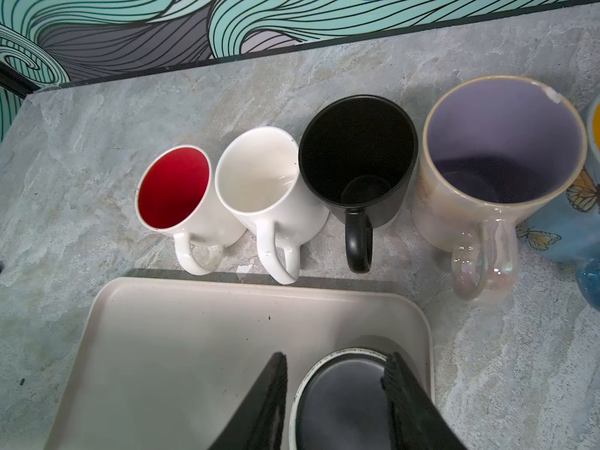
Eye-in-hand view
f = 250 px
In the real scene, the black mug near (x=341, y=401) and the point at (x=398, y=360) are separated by seventy-three millimetres, point to point.
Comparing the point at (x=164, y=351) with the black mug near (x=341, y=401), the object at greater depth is the point at (x=164, y=351).
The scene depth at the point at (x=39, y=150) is five hundred six millimetres.
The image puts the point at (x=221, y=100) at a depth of three hundred ninety-nine millimetres.
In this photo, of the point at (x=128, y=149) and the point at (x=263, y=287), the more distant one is the point at (x=128, y=149).
